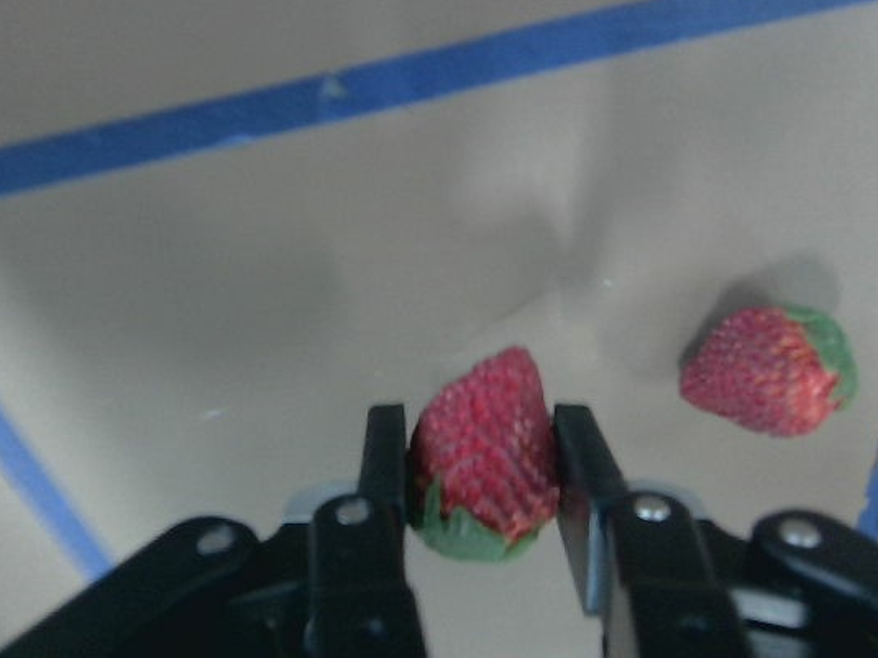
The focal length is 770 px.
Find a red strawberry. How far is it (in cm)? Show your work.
Pixel: (486, 453)
Opposite edges: (468, 372), (493, 559)
Size in the image = √((493 − 468)² + (559 − 372)²) = 189 px
Actual size ≈ 3.5 cm
Depth = focal length × actual size / size in the image = 770 × 3.5 / 189 = 14.3 cm
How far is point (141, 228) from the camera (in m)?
0.157
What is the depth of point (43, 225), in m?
0.153
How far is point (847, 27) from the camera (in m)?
0.152
